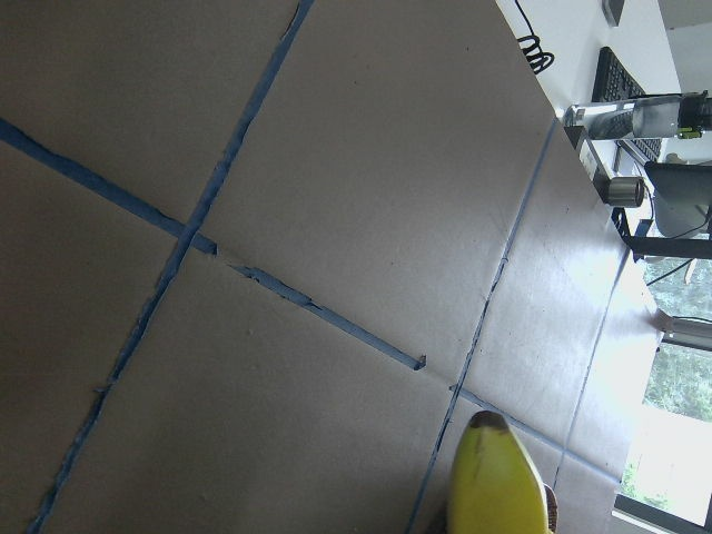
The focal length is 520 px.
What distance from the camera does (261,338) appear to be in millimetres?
402

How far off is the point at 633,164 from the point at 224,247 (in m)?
1.101

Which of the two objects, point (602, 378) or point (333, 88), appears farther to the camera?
point (602, 378)

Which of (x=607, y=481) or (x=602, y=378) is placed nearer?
(x=602, y=378)

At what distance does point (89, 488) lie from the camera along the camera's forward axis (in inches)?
12.65

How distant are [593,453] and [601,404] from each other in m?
0.097

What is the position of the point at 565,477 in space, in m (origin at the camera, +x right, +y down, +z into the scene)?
(0.370, 0.368, 0.914)

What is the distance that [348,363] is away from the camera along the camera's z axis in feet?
1.562

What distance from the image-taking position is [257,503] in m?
0.419

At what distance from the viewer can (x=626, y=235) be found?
1171 millimetres

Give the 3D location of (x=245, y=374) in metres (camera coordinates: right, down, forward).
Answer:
(-0.085, 0.080, 0.395)

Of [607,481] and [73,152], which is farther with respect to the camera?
[607,481]

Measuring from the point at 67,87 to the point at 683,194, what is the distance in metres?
1.024

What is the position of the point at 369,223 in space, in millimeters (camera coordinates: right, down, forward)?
(12, -43, 474)

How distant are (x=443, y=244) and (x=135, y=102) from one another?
0.344 metres

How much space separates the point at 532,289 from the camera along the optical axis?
2.384 ft

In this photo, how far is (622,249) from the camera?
0.983 m

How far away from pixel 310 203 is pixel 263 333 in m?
0.111

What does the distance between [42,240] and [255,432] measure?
8.31 inches

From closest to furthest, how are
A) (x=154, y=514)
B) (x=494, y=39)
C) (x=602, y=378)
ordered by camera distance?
(x=154, y=514), (x=494, y=39), (x=602, y=378)

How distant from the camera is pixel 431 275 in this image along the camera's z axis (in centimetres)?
55.2

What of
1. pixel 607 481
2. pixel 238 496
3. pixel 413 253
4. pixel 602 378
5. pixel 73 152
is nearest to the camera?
pixel 73 152

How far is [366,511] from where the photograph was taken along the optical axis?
52.1cm
